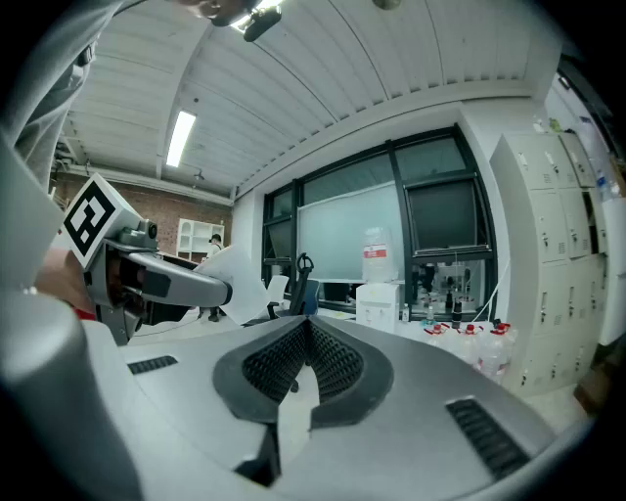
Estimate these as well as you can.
Question: So how far away from us is the spot at column 324, row 206 in this picture (meters)? A rough figure will do. Answer in JSON.
Answer: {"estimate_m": 2.2}

Question: Quick one: depth of the spot at column 316, row 306 (meters)? A rough figure will do. Answer in JSON.
Answer: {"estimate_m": 1.6}

Question: If I'm looking through this camera, how far away is the spot at column 353, row 225 (meters)? A rough figure will do. Answer in JSON.
Answer: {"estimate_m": 1.9}

Question: How much is the distance from the spot at column 324, row 206 to the spot at column 222, row 154 (meters)? A rough figure will do. Answer in JSON.
Answer: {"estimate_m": 2.0}

Question: how far the spot at column 230, row 161 from the spot at column 302, row 243
Use meters. A rough figure will do. Answer in JSON.
Answer: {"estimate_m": 2.0}

Question: How distant is the spot at column 294, row 181 from the spot at column 353, row 225 (meters)? A rough figure will do. Answer in JSON.
Answer: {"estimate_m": 1.4}

Question: From where this photo was taken, how far away is the spot at column 294, row 181 (meters)? A rough figure will do. Answer in JSON.
Answer: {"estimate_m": 2.6}

Question: Give me the depth of the spot at column 302, row 243. Use meters. A rough figure will do. Answer in JSON.
Answer: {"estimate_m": 2.5}

